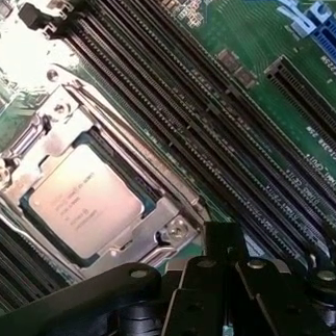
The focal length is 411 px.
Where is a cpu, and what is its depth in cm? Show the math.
Location: (84, 197)
Edge pixels: (53, 170), (116, 236)
Size in pixels = √((116 - 53)² + (236 - 170)²) = 91 px
Actual size ≈ 3.9 cm
Distance = focal length × actual size / size in pixels = 411 × 3.9 / 91 = 17.6 cm
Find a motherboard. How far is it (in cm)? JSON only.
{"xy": [291, 1], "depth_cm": 12.7}
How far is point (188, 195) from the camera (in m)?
0.17
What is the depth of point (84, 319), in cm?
8.9
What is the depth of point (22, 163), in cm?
17.7
